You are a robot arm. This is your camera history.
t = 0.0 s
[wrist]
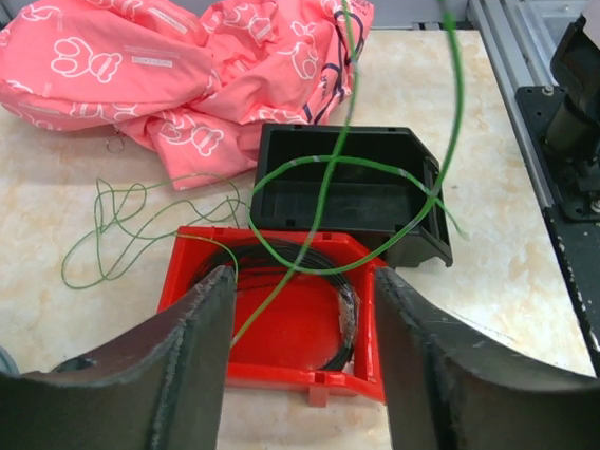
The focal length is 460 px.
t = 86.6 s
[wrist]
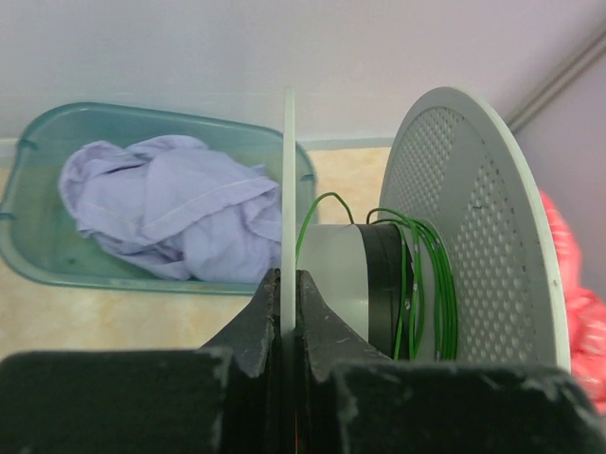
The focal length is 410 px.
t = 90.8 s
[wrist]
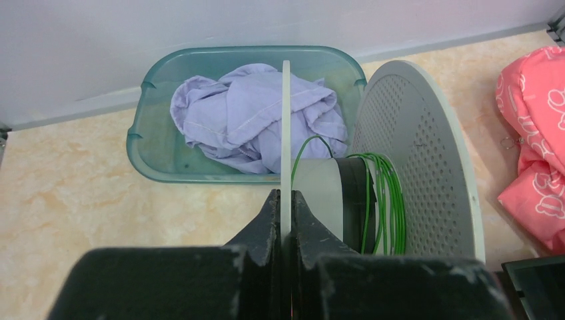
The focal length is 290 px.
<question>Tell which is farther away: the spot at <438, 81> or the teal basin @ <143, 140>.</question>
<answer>spot at <438, 81></answer>
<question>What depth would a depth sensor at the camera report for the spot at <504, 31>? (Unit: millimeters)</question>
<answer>624</answer>
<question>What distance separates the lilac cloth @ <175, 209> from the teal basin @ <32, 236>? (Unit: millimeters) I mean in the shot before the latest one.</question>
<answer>176</answer>
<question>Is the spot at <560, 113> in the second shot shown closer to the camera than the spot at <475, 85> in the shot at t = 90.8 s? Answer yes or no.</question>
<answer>no</answer>
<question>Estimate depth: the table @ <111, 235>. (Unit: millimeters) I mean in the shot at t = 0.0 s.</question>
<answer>469</answer>
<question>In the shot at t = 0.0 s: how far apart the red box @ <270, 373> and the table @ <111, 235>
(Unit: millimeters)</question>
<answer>251</answer>
